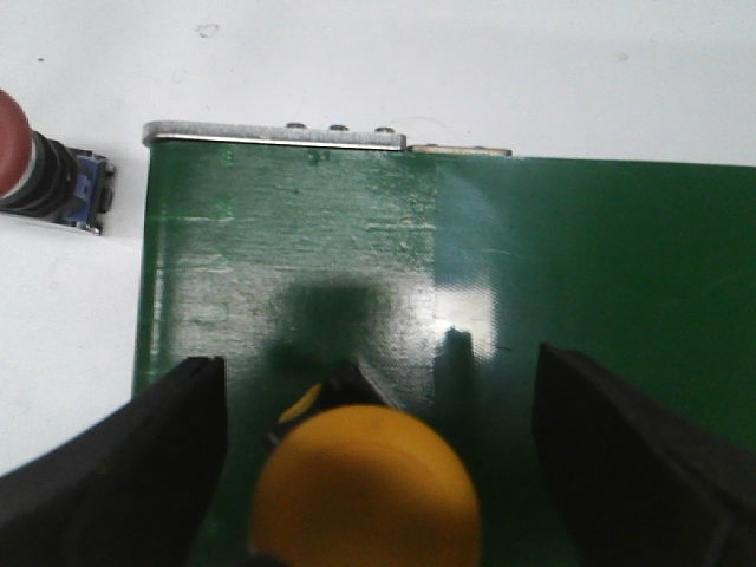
how much further does the gripper need to advance to be level with the red button
Roughly is fine.

~8 centimetres

So is the red button left of the fingers, or right of them?

left

Which way, up or down in the wrist camera picture, should the jaws move so they point straight at the red button?

up

